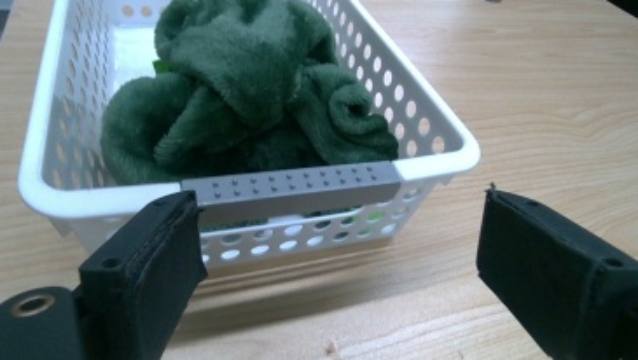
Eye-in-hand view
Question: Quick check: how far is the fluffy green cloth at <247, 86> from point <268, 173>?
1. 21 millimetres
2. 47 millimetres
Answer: 2

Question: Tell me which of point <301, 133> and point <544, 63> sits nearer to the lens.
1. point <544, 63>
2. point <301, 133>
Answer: 2

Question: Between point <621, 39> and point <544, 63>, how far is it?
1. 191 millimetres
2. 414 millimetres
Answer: 1

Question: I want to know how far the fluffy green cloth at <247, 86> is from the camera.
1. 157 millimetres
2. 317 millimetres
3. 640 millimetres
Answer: 1

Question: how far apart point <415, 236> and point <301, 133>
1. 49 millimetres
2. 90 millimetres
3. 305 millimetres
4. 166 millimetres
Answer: 2

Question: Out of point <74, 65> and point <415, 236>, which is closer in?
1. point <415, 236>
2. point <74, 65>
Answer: 2

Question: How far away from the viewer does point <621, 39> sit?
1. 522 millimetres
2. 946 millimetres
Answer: 1

